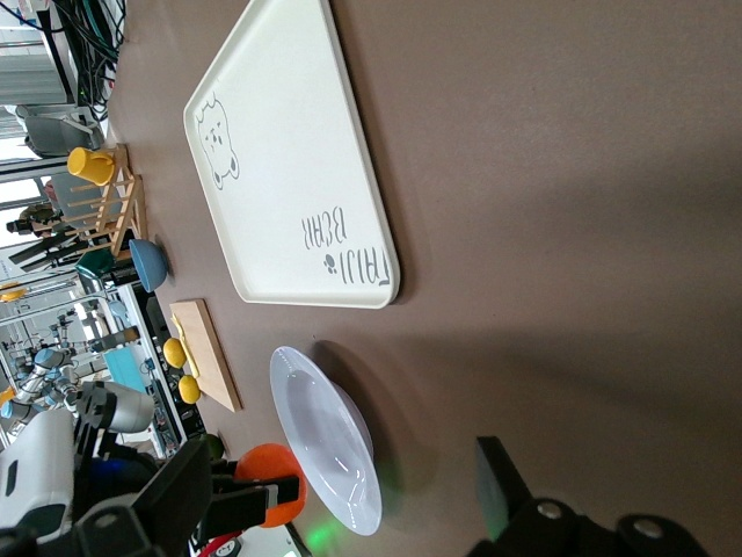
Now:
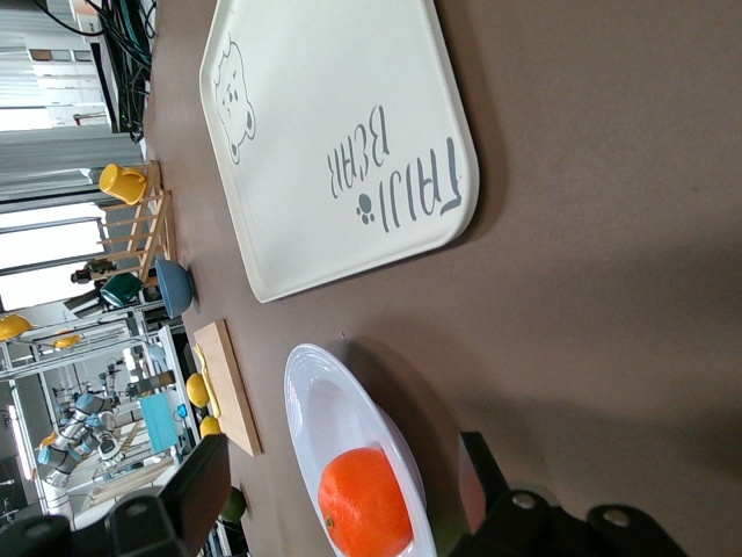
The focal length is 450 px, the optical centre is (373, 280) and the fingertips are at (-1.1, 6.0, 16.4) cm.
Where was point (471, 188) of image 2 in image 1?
[395, 279]
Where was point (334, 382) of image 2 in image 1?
[308, 373]
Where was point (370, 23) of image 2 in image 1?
[332, 156]
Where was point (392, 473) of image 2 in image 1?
[350, 434]
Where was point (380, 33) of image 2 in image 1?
[339, 166]
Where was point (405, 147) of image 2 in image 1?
[356, 239]
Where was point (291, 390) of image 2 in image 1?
[275, 375]
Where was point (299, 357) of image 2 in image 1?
[282, 355]
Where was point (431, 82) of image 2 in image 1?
[372, 212]
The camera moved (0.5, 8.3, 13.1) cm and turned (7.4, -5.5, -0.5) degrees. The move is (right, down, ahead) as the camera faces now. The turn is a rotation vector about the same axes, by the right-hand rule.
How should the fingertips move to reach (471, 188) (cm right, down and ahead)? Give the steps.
In image 1: (395, 279)
Lens distortion: small
Without the rotation = (395, 279) rotated by (-7.4, 5.5, 0.5) degrees = (439, 338)
Parallax in y = 338 - 188 = 150 px
Pixels from centre = 338 - 280 = 58 px
Depth = (focal length * move down - pixels from centre * move ahead) / parallax = (450 * 8.3 - 58 * 13.1) / 150 = (3735 - 759.8) / 150 = 2975.2 / 150 = 19.8 cm
Right of the camera = (x - centre x) * depth / focal length = (471 - 373) * 19.8 / 450 = 4.3 cm
Down from the camera = (y - centre y) * depth / focal length = (188 - 280) * 19.8 / 450 = -4.0 cm
From the fingertips = (right, down, depth) - fingertips = (4.3, -4.0, 19.8) - (-1.1, 6.0, 16.4) = (5.4, -10.0, 3.4) cm
If I closed now, would that point be between the fingertips? no
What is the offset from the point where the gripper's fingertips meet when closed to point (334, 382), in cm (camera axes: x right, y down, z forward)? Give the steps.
In image 1: (308, 373)
Lens distortion: small
Without the rotation = (308, 373) rotated by (-7.4, 5.5, 0.5) degrees = (349, 434)
Parallax in y = 434 - 382 = 52 px
Pixels from centre = 434 - 280 = 154 px
Depth = (focal length * move down - pixels from centre * move ahead) / parallax = (450 * 8.3 - 154 * 13.1) / 52 = (3735 - 2017.4) / 52 = 1717.6 / 52 = 33.0 cm
Right of the camera = (x - centre x) * depth / focal length = (334 - 373) * 33.0 / 450 = -2.9 cm
Down from the camera = (y - centre y) * depth / focal length = (382 - 280) * 33.0 / 450 = 7.5 cm
From the fingertips = (right, down, depth) - fingertips = (-2.9, 7.5, 33.0) - (-1.1, 6.0, 16.4) = (-1.8, 1.5, 16.6) cm
If I closed now, would that point be between the fingertips? no
